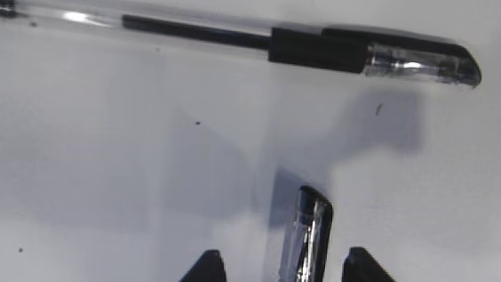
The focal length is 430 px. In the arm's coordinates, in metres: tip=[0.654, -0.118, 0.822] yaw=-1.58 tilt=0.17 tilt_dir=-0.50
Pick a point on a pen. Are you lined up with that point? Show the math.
Pen: at (303, 267)
Going straight down, the gripper lands at: (273, 221)
Error right in the image ≈ 0.010 m
Error up in the image ≈ -0.013 m
Image right, in the arm's axes = (cos(yaw), sin(yaw)) = (cos(-1.58), sin(-1.58)) = (-0.009, -1.000)
Image up, in the arm's axes = (-sin(yaw), cos(yaw)) = (1.000, -0.009)
Move = error right × image right + error up × image up = 0.010 × (-0.009, -1.000) + (-0.013) × (1.000, -0.009) = (-0.013, -0.010) m
Target = tip + move = (0.654, -0.118) + (-0.013, -0.010) = (0.641, -0.128) m
Distance to move = √((-0.013)² + (-0.010)²) = 0.016 m
Lined up (within 0.02 m)? 0.016 < 0.02, so yes
